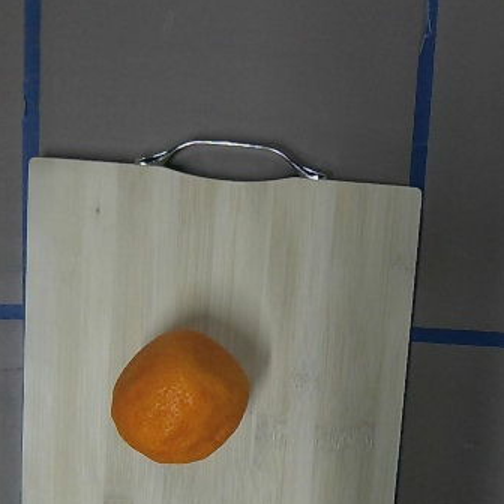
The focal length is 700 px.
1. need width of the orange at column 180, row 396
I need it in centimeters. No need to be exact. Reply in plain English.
The span of the orange at column 180, row 396 from edge to edge is 8 cm.
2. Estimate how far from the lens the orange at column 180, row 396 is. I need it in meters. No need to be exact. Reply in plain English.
Measured from the camera, the orange at column 180, row 396 is 0.38 m away.
